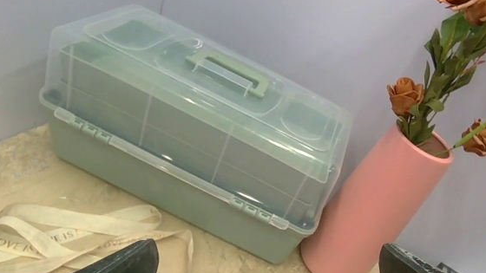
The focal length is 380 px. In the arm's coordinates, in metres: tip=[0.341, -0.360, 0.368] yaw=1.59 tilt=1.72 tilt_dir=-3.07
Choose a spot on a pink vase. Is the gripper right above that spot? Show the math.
Pink vase: pixel (369, 211)
Where the gripper would land: below the image
Error right in the image ≈ 0.196 m
Error up in the image ≈ 0.280 m
Image right, in the arm's axes = (cos(yaw), sin(yaw)) = (cos(1.59), sin(1.59)) = (-0.019, 1.000)
Image up, in the arm's axes = (-sin(yaw), cos(yaw)) = (-1.000, -0.019)
Move = error right × image right + error up × image up = 0.196 × (-0.019, 1.000) + 0.280 × (-1.000, -0.019) = (-0.284, 0.191) m
Goal = tip + move = (0.341, -0.360) + (-0.284, 0.191) = (0.057, -0.169) m
Distance to move = √((-0.284)² + 0.191²) = 0.342 m
Lined up (within 0.02 m)? 0.342 ≥ 0.02, so no
